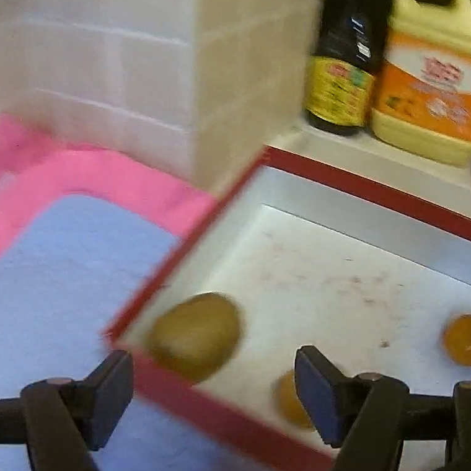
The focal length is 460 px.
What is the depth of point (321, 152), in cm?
58.5
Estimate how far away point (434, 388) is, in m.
0.302
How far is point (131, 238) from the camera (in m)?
0.389
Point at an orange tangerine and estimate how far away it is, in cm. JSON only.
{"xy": [468, 341], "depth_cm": 29.8}
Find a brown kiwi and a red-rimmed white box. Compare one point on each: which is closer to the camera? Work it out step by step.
Brown kiwi: at (195, 336), depth ≈ 28.8 cm
Red-rimmed white box: at (367, 198), depth ≈ 37.0 cm
Depths: 28.8 < 37.0
Closer: brown kiwi
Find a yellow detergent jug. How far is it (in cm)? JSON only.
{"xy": [442, 68], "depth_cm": 46.1}
